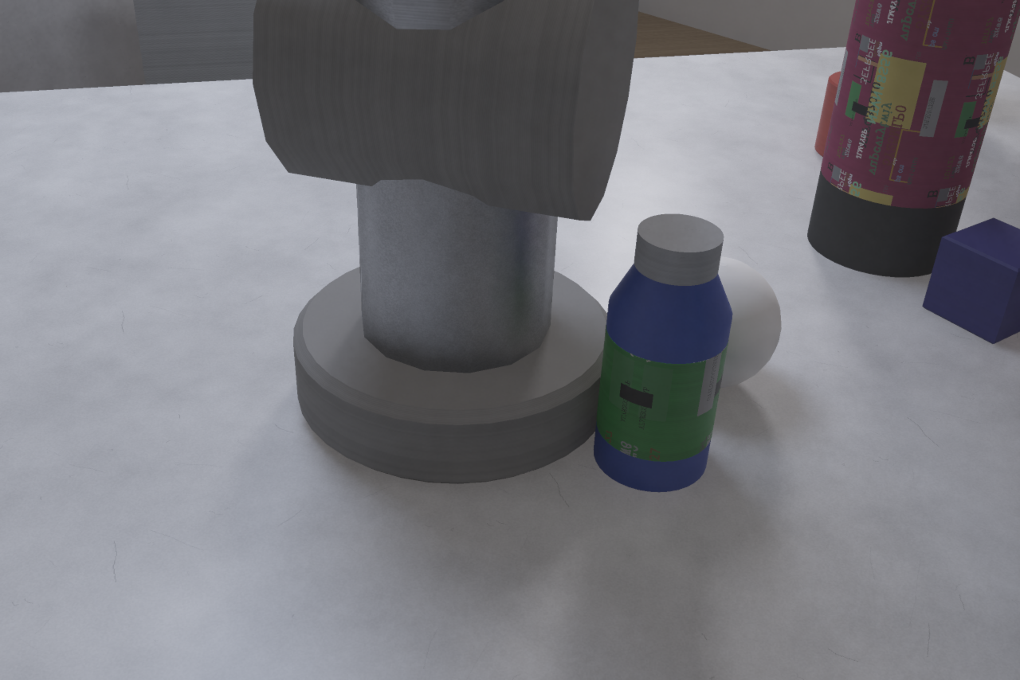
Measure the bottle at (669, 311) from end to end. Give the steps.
True size ≈ 10.6 cm
Endpoints: (640, 490), (686, 215)
Apparent size = √((686 - 640)² + (490 - 215)²) = 279 px
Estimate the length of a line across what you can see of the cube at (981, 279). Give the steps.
True size ≈ 5.9 cm
Endpoints: (967, 330), (999, 219)
Apparent size = √((999 - 967)² + (330 - 219)²) = 116 px
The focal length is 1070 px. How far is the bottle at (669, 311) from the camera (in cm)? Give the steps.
Distance from the camera = focal length · true size / apparent size = 1070 · 10.6 / 279 = 40.7 cm
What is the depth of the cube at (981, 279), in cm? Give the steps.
Distance from the camera = focal length · true size / apparent size = 1070 · 5.9 / 116 = 54.4 cm
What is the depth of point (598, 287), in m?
0.539
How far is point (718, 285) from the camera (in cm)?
37.6
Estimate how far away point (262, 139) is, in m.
0.685
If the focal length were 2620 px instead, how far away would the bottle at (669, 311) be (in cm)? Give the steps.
Distance from the camera = focal length · true size / apparent size = 2620 · 10.6 / 279 = 99.5 cm
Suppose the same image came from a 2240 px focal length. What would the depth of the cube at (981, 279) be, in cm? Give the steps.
Distance from the camera = focal length · true size / apparent size = 2240 · 5.9 / 116 = 113.9 cm
